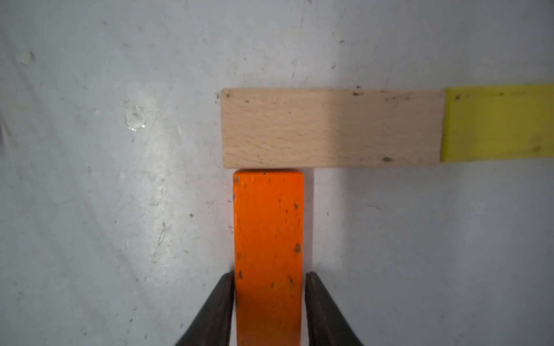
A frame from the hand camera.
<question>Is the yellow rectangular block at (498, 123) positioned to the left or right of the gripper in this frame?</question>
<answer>right</answer>
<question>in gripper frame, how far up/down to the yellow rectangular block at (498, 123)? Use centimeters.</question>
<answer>up by 7.0</answer>
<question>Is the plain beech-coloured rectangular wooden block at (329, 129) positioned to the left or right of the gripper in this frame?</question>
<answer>right</answer>
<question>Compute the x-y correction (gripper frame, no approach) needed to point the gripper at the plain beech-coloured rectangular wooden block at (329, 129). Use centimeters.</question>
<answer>right by 2.3, then up by 6.8</answer>
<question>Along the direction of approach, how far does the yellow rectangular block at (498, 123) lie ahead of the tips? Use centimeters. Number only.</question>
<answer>1.6</answer>
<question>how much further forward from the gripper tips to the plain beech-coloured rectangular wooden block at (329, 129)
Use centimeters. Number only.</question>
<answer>1.2</answer>
